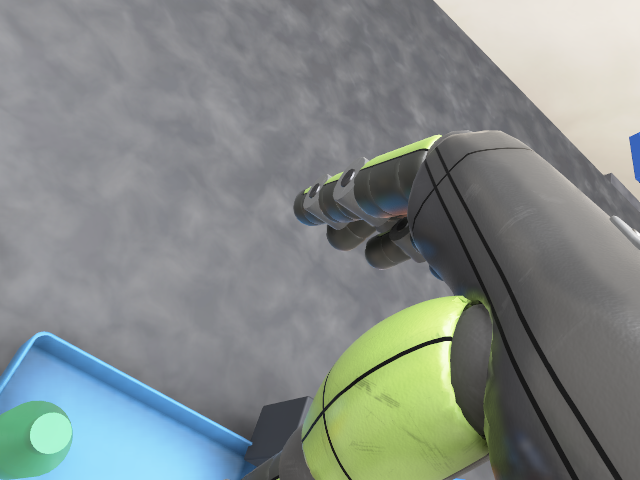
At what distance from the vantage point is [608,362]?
0.076 meters

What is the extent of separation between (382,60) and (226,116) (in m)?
0.317

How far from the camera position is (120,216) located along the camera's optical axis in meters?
0.560

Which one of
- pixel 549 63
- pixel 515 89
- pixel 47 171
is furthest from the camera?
pixel 549 63

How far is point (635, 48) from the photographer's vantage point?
185.4 cm

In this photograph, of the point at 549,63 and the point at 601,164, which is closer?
the point at 549,63

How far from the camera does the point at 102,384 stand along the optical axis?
1.624 ft

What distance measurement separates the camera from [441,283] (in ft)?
2.651

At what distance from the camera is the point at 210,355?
22.44 inches

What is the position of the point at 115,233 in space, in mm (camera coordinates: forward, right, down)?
(552, -186, -6)

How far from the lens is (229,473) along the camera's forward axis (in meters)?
0.538

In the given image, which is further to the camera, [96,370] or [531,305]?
[96,370]

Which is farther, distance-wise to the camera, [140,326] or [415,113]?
[415,113]

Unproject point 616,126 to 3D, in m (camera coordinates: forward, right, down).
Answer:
(2.089, 1.023, -0.392)

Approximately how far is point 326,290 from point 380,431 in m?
0.581

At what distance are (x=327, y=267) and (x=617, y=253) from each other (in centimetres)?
60.3

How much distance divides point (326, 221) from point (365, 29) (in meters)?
0.749

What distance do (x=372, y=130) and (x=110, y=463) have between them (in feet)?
1.739

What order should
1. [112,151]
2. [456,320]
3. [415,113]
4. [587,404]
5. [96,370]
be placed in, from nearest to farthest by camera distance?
[587,404]
[456,320]
[96,370]
[112,151]
[415,113]

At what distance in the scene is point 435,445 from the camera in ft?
0.322

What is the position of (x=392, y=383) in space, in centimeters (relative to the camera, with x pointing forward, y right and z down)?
(10.0, 1.2, 2.4)

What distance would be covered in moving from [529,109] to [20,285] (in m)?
0.936

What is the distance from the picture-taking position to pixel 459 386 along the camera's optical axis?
0.315 feet
